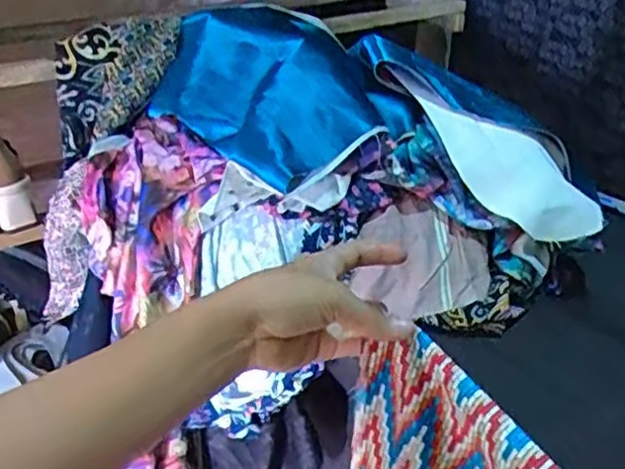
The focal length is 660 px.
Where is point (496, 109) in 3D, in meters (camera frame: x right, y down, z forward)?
(0.224, -0.152, 0.800)

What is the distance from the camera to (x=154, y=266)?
69.3 cm

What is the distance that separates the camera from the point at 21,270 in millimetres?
988

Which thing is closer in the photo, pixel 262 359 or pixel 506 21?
pixel 262 359

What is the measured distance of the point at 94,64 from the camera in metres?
0.843

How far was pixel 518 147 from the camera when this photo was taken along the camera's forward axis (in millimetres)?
761

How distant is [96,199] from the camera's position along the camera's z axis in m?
0.728

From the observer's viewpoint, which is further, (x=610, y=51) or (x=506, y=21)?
(x=506, y=21)

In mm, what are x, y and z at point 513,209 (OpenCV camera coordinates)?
(220, -28, 720)

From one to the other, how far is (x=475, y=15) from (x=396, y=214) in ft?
2.397

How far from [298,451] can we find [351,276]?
27.0 centimetres

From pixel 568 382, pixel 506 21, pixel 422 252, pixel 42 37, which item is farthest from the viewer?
pixel 506 21

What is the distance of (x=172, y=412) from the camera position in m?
0.359

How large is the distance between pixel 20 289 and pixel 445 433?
0.815 m

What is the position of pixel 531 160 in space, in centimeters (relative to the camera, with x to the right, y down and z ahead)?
(25.1, -8.4, 75.4)

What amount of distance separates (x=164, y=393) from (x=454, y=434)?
171 mm

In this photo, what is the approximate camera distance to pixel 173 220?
70.0cm

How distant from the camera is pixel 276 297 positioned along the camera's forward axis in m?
0.364

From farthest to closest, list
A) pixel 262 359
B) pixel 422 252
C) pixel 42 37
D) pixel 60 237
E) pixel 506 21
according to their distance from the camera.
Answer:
pixel 506 21
pixel 42 37
pixel 60 237
pixel 422 252
pixel 262 359

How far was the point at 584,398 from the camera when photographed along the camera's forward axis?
60.1 cm

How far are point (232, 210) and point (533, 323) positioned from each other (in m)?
0.338

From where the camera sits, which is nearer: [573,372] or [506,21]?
[573,372]

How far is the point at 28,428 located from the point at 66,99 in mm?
580
